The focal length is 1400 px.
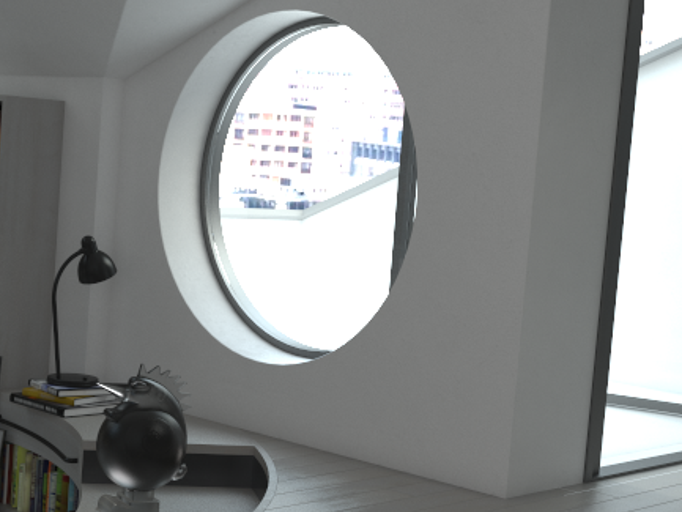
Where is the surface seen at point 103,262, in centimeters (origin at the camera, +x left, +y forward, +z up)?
(104, 607, -3)

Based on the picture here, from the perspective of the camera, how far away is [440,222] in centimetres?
527

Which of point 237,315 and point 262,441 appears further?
point 237,315

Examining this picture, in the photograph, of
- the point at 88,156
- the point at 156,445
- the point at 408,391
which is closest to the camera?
the point at 156,445

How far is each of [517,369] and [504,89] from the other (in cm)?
100

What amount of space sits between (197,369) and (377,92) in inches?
1180

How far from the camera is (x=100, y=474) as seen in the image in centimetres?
545

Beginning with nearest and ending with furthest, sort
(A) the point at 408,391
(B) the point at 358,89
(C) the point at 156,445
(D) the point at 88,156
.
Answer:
1. (C) the point at 156,445
2. (A) the point at 408,391
3. (D) the point at 88,156
4. (B) the point at 358,89

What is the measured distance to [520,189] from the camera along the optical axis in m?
5.05

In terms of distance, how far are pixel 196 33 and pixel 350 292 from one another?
19537mm

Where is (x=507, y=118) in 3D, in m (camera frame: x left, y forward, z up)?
(-0.59, 5.08, 0.49)

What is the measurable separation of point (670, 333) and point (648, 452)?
896 inches

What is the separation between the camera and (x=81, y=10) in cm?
584

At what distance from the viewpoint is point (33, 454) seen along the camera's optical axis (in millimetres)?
6107

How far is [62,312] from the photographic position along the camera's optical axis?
21.5ft

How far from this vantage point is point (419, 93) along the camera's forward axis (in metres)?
5.34

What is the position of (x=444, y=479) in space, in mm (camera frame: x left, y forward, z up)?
(-383, 5252, -834)

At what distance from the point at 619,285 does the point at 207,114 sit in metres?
23.1

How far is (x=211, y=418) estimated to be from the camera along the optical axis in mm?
6062

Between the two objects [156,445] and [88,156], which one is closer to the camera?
[156,445]

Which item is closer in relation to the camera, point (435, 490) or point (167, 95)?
point (435, 490)

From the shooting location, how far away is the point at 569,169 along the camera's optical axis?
17.0 ft

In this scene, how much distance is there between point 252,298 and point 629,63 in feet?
66.9
